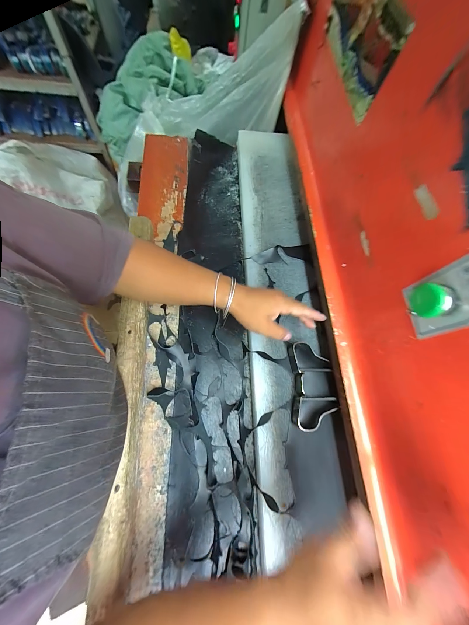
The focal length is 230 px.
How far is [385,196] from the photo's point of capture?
0.312 meters

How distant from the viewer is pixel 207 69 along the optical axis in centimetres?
99.9

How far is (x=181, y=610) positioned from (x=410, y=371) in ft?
1.147

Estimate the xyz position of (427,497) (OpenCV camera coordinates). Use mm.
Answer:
(209, 201, 250)

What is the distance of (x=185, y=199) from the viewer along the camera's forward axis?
545 mm

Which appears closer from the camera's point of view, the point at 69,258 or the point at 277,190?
the point at 69,258

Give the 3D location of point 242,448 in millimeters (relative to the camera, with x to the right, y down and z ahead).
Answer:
(13, 239, 406)

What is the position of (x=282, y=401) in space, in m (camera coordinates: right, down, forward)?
(0.085, 0.157, 0.407)

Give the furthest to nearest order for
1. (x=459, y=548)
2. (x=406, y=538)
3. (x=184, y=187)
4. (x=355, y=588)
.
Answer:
(x=184, y=187) → (x=406, y=538) → (x=459, y=548) → (x=355, y=588)

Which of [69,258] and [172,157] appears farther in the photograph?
[172,157]

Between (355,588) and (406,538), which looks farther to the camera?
(406,538)

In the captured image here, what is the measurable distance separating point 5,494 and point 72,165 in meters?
1.536

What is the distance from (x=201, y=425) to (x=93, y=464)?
0.688 feet

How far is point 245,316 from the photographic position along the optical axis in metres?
0.346

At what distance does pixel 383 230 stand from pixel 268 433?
1.165 feet

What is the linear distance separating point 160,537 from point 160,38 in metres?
1.313

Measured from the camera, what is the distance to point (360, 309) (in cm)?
36.4

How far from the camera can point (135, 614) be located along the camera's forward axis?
237mm

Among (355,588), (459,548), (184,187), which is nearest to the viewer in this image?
(355,588)

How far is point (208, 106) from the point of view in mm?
620

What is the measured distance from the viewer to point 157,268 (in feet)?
1.095

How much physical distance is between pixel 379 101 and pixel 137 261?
0.395 m

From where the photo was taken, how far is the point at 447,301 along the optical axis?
21.8 cm
